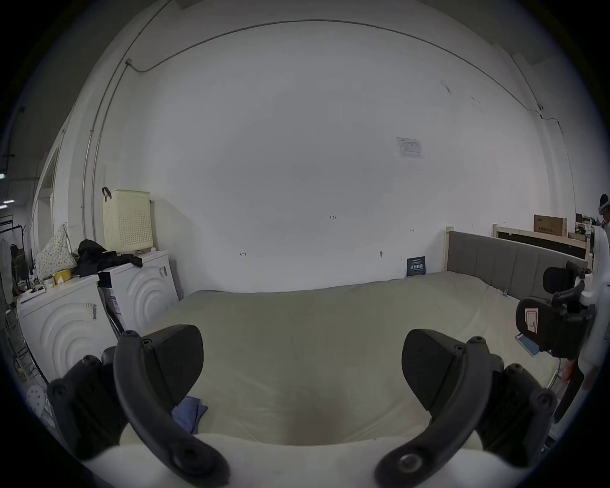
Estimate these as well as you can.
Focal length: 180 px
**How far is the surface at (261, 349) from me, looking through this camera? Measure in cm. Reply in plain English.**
The distance between the lens and the surface at (261, 349) is 58.3 centimetres.

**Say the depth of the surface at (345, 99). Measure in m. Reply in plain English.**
Relative to the camera, the surface at (345, 99) sits at a depth of 1.041 metres.

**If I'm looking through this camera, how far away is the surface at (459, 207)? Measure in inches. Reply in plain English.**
The surface at (459, 207) lies at roughly 44.9 inches from the camera.

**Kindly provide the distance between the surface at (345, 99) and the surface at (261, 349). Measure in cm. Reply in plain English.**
The distance separating the surface at (345, 99) and the surface at (261, 349) is roughly 160.8 centimetres.

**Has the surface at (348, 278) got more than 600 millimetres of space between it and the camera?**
Yes

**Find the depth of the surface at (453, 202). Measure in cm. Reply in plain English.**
The surface at (453, 202) is at a depth of 113.8 centimetres.

